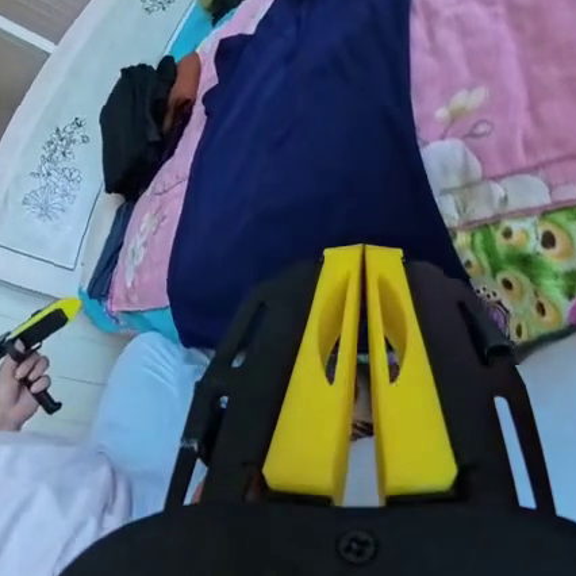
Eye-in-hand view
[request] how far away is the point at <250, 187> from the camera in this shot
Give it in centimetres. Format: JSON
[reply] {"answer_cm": 44.2}
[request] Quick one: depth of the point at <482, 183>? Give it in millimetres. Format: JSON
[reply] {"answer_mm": 220}
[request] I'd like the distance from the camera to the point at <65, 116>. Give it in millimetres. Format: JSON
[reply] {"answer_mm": 1293}
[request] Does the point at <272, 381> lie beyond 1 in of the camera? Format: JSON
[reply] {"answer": true}
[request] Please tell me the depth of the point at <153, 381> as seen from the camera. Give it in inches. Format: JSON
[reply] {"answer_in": 23.5}
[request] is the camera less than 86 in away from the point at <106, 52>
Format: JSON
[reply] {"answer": true}
